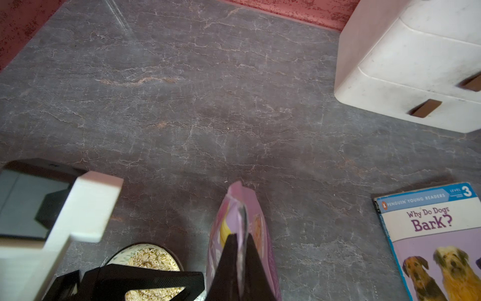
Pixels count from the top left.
What left-right shift would put the TCP in line with the book @ (430,220)?
right by 30.9 cm
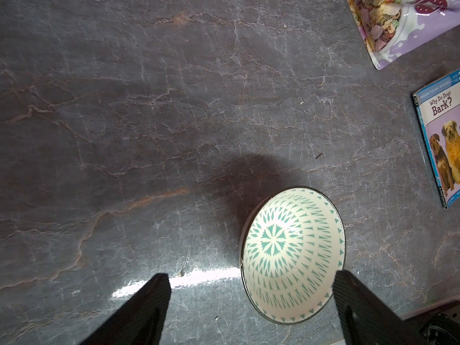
What left-right shift would put the TCP in line with the small round white patterned bowl @ (293,250)?
right by 4.9 cm
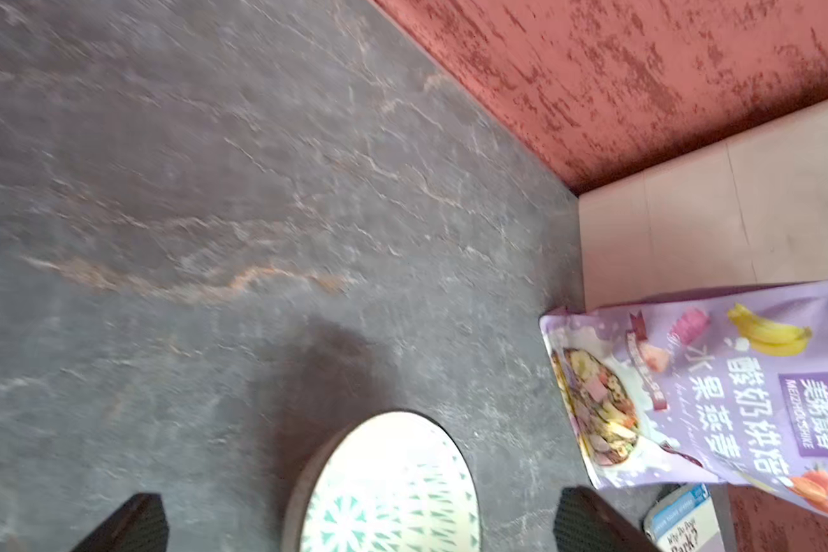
What left-right shift would put the TCP in line with the lilac pouch @ (776,391)?
right by 28.9 cm
